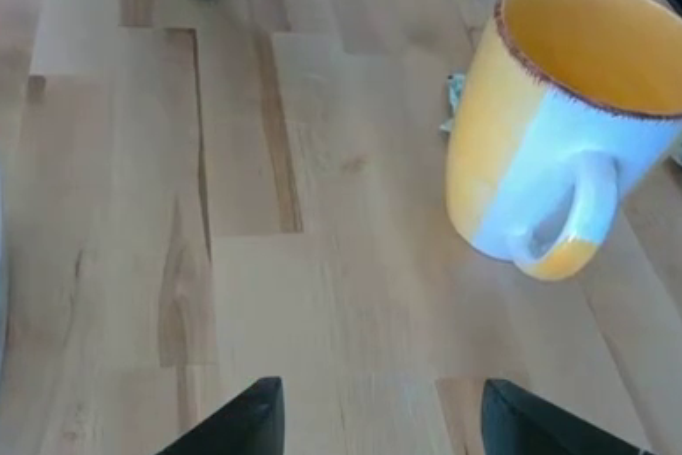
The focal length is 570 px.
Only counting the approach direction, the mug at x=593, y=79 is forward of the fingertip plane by 17.6 centimetres.
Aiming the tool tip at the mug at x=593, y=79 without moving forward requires 10.5 centimetres right and 6.3 centimetres up.
